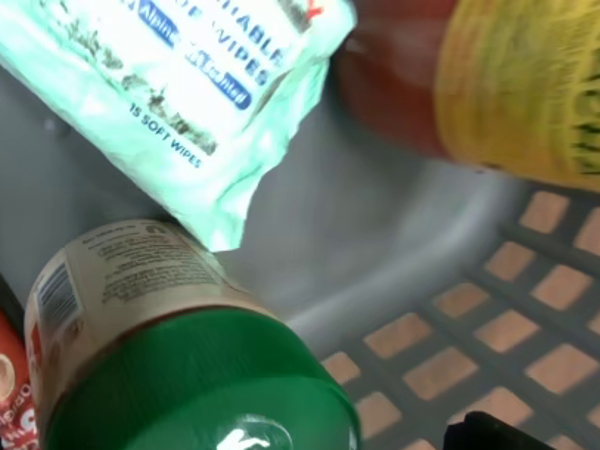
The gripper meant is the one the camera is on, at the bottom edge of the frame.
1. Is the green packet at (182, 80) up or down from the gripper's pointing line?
up
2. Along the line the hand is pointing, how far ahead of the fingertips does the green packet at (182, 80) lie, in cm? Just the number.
3.8
